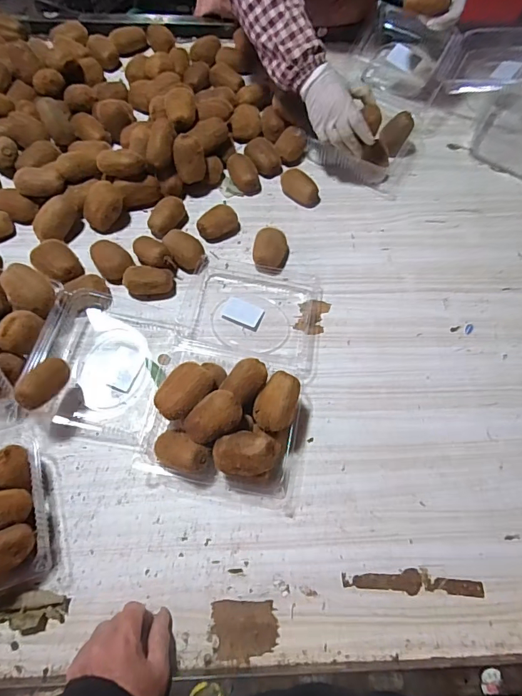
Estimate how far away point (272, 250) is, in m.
0.67
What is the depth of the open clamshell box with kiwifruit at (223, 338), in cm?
59.3
